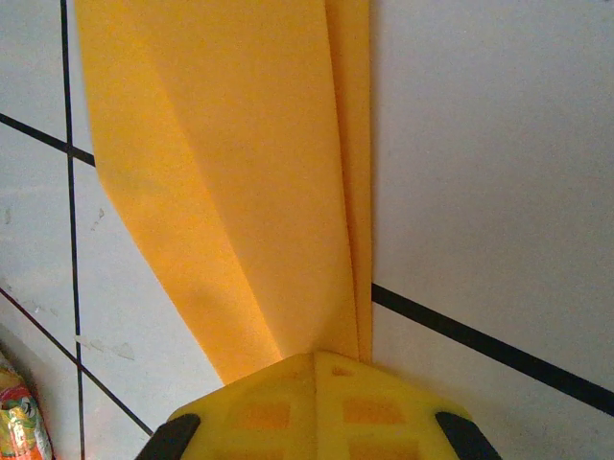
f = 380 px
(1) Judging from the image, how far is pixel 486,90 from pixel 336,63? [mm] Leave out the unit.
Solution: 28
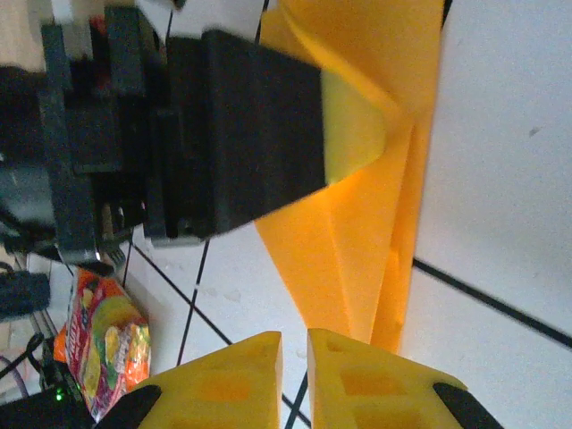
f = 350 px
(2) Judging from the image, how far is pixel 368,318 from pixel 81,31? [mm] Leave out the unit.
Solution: 139
